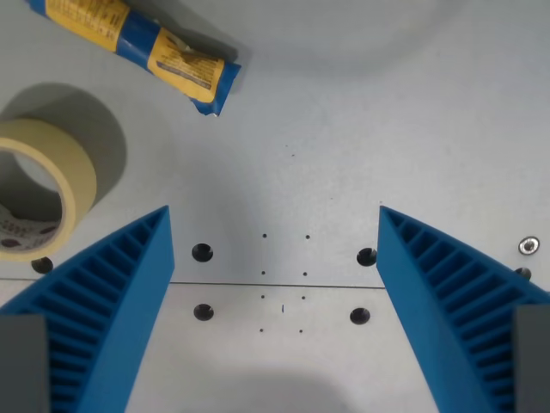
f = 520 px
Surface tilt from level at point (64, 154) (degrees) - 90 deg
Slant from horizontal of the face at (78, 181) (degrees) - 89 deg
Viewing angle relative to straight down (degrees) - 24 deg
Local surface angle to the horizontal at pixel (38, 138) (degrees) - 90 deg
